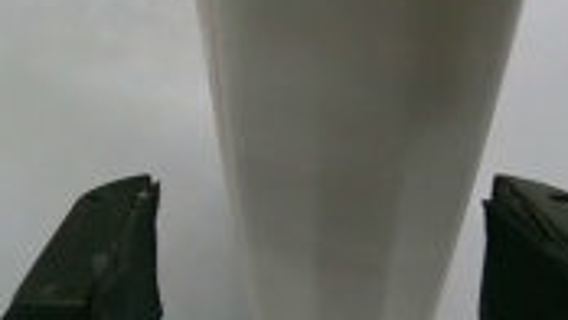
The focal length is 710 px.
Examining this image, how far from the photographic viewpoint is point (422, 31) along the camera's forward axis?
0.309 feet

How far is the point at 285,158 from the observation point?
11.4 cm

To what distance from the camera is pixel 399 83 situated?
0.100m

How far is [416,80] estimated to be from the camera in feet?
0.329

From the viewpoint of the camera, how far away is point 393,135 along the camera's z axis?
4.25 inches

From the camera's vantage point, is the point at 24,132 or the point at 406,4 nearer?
the point at 406,4

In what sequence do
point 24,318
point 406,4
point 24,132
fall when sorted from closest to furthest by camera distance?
point 24,318, point 406,4, point 24,132

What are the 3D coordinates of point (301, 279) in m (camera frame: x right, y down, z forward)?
(0.003, 0.024, 0.140)

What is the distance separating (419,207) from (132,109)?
153mm

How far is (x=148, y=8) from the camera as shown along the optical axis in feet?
0.924

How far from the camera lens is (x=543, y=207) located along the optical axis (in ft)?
0.297

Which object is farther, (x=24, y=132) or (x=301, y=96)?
(x=24, y=132)

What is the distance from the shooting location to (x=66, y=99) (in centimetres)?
25.5

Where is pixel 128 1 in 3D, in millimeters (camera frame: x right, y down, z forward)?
(-62, -63, 285)

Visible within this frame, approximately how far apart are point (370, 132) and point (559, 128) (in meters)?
0.153

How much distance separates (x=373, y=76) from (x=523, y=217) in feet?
0.090

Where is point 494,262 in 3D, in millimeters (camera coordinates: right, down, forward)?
(28, 14, 95)

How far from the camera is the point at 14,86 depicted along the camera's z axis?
261 millimetres

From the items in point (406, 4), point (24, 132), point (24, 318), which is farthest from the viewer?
point (24, 132)

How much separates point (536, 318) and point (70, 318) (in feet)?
0.177

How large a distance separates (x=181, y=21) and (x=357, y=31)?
0.193m

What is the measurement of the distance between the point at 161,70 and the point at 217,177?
5.4 cm
